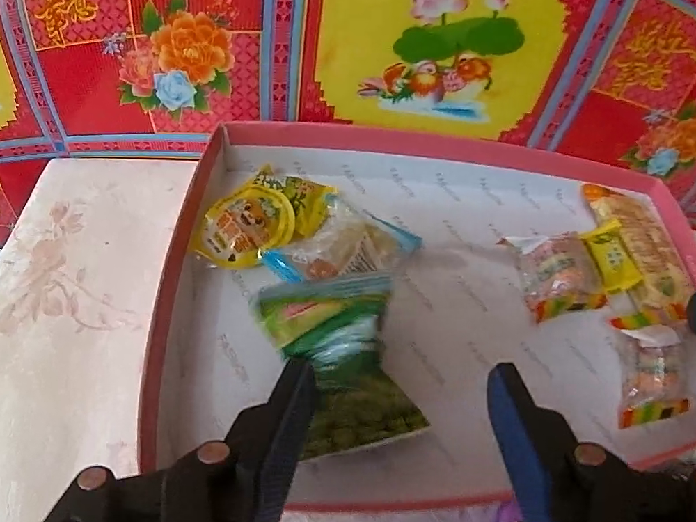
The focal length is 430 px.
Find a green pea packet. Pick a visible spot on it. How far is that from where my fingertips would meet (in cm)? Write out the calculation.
Where the fingertips would meet: at (397, 370), depth ~ 13.1 cm
Green pea packet: at (328, 321), depth ~ 14.0 cm
Forward = object depth - fingertip depth = 14.0 - 13.1 = 0.9 cm
Right of the fingertips ~ -2.3 cm
Down from the fingertips ~ -1.4 cm
Distance = sqrt(forward**2 + right**2 + down**2) = sqrt(0.9**2 + (-2.3)**2 + (-1.4)**2) = 2.8 cm
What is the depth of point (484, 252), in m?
0.22
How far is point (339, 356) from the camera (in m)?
0.13
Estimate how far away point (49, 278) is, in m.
0.16
